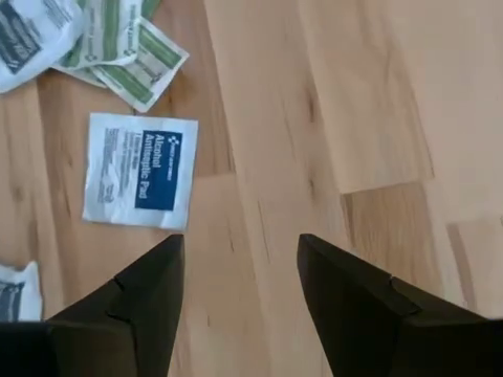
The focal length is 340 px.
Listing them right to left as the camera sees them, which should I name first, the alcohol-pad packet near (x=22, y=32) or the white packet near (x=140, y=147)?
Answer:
the white packet
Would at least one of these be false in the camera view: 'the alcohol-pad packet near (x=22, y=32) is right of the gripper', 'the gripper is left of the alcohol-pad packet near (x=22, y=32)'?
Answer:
yes
